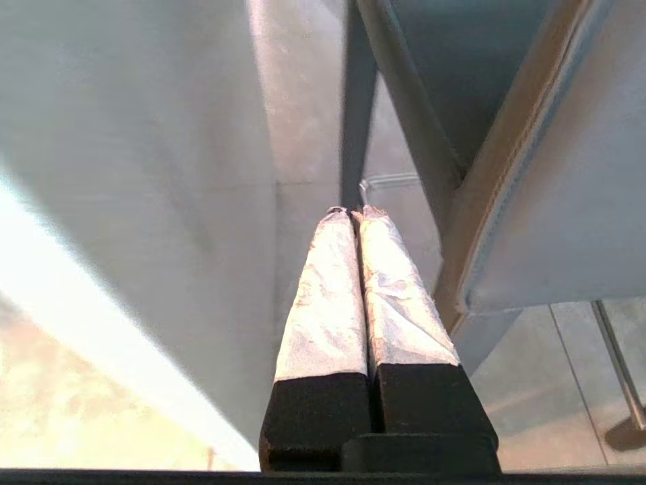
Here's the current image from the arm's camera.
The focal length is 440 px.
Operator: From where this photo was taken, how far away is the spot at (275, 80)? Report lengths in cm.
Robot: Looks like 130.6 cm.
Operator: Along the viewing direction, how far away is the spot at (512, 178)? Report lengths in cm.
Robot: I'd estimate 17.6 cm.
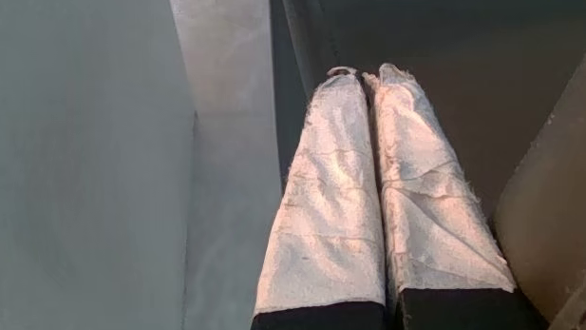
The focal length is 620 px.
Operator: From where this photo was taken, how far away is the spot at (84, 145)? Report lengths in cm.
Robot: Looks like 47.9 cm.
Operator: Along the viewing direction, how far away is the spot at (30, 249)? Report lengths in cm.
Robot: I'd estimate 37.1 cm.
